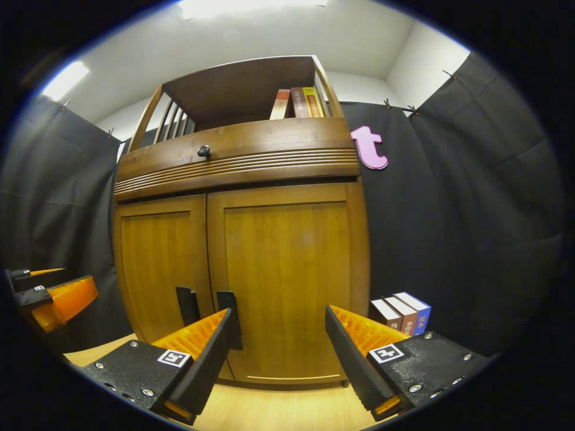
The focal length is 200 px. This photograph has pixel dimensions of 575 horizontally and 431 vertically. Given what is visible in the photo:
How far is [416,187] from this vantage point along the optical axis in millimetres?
803

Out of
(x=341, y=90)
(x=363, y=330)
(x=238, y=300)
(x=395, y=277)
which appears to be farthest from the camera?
(x=341, y=90)

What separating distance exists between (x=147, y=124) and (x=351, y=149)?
24.37 inches

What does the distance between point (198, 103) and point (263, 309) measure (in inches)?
35.53

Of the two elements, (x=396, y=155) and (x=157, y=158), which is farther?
(x=396, y=155)

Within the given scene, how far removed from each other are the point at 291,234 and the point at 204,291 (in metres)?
0.205

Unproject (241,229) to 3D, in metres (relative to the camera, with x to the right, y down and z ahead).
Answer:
(-0.080, 0.028, 0.322)

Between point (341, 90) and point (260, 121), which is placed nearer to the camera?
point (260, 121)

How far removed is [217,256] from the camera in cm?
31.7

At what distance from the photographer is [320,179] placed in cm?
32.9

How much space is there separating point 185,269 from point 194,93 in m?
0.764

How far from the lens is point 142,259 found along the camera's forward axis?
1.044 ft

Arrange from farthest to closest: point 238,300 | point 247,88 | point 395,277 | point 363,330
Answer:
point 395,277 → point 247,88 → point 238,300 → point 363,330

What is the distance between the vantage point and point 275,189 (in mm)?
325

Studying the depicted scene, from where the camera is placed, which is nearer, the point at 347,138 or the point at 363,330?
the point at 363,330

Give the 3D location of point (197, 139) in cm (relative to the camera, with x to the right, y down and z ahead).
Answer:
(-18.8, -18.7, 34.8)

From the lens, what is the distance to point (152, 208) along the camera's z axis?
329 mm

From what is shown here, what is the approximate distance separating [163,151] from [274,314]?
454mm

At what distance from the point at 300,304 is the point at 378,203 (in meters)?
0.691

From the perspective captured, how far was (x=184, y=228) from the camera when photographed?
0.327 metres

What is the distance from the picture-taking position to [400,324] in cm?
31.2

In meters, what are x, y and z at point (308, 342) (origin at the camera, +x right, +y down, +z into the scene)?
(0.045, 0.269, 0.285)

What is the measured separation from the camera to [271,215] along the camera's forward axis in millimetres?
322
